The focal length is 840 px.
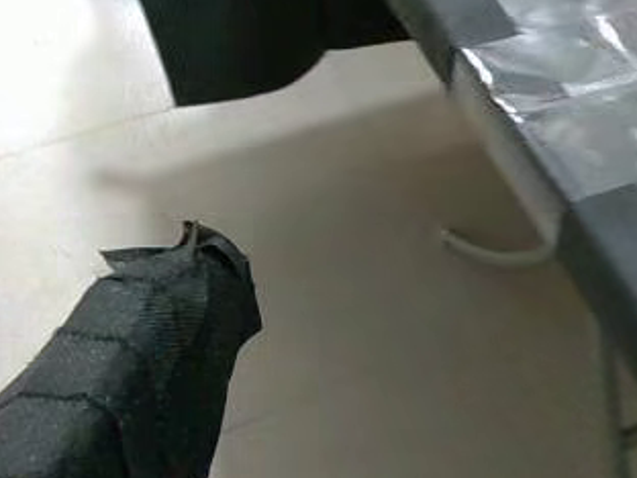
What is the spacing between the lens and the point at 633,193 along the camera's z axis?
156 mm

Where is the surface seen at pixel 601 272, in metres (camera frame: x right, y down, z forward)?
(0.055, 0.007, 0.157)

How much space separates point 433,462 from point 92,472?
813 mm

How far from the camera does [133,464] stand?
0.076m

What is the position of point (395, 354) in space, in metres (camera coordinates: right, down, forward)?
(0.086, 0.126, 0.922)

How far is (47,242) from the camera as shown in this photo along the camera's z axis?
1.084m

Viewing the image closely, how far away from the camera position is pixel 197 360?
0.089 metres

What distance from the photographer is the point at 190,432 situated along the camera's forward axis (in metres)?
0.088

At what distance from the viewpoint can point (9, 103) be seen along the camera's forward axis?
49.35 inches

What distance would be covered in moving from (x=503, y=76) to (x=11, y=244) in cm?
99.0

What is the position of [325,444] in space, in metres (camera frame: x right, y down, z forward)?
(0.011, 0.207, 0.872)

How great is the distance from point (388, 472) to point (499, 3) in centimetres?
71.1

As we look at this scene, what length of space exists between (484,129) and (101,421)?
142 millimetres

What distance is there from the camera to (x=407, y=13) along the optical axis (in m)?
0.220

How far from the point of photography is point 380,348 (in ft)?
3.042

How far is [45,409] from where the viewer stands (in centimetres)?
7.2
